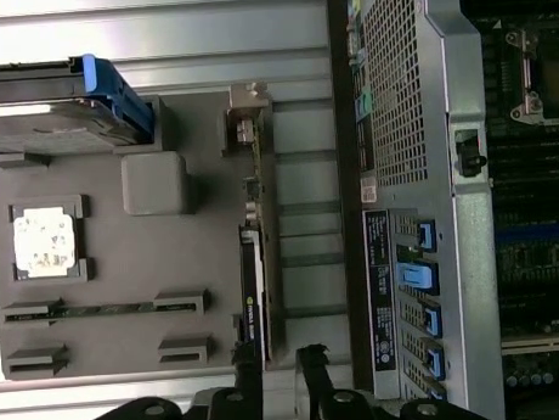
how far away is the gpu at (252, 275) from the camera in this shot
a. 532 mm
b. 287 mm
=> b.
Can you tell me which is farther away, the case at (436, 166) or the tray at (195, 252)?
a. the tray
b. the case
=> a.
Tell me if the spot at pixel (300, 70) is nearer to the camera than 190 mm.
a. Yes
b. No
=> b.
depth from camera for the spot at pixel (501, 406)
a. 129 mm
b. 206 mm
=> b.
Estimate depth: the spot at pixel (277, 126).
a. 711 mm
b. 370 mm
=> b.
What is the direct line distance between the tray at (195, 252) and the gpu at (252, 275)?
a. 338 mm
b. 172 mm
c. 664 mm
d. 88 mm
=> d.
